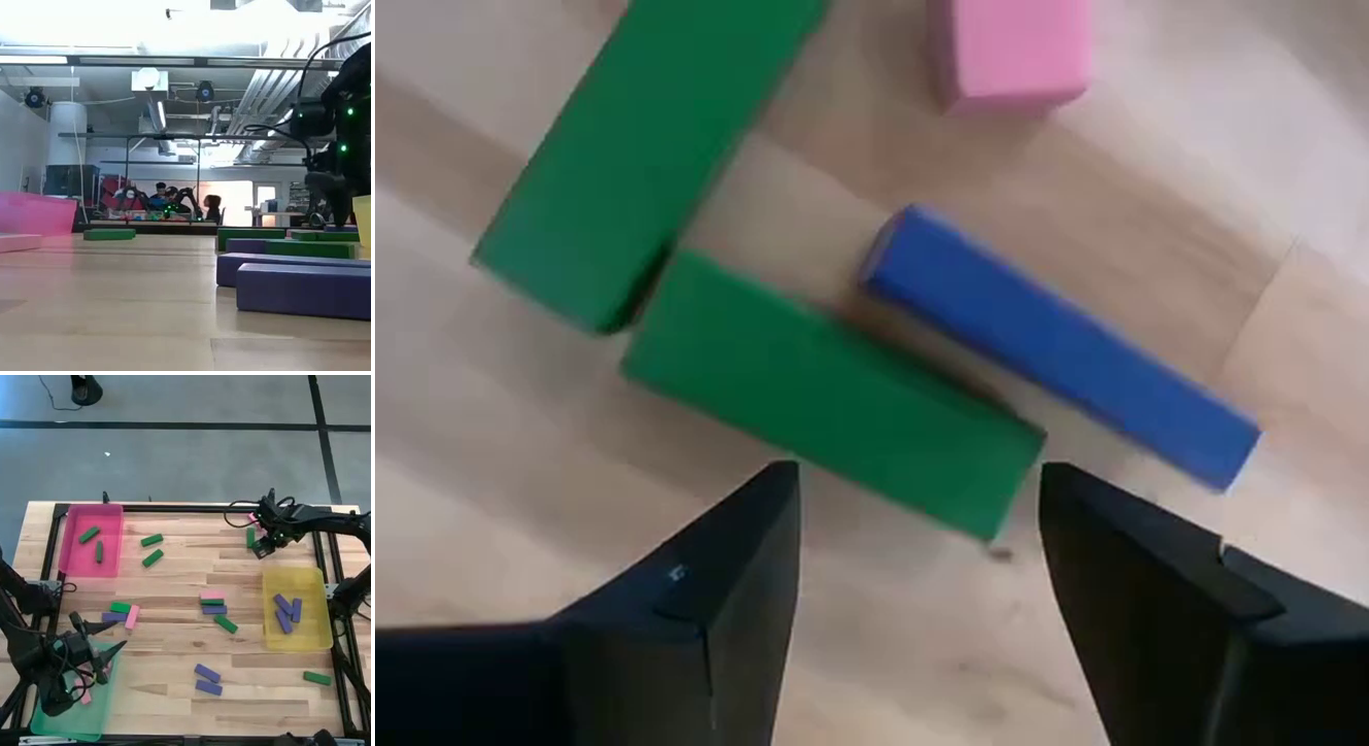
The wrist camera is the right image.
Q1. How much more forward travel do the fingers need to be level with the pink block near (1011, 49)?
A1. 43 millimeters

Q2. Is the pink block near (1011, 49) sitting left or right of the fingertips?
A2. Right

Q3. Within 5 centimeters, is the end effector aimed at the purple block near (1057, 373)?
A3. Yep

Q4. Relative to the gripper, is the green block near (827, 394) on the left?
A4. Yep

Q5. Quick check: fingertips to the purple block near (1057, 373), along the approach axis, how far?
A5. 21 millimeters

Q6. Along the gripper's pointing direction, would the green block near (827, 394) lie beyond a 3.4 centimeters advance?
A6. Nope

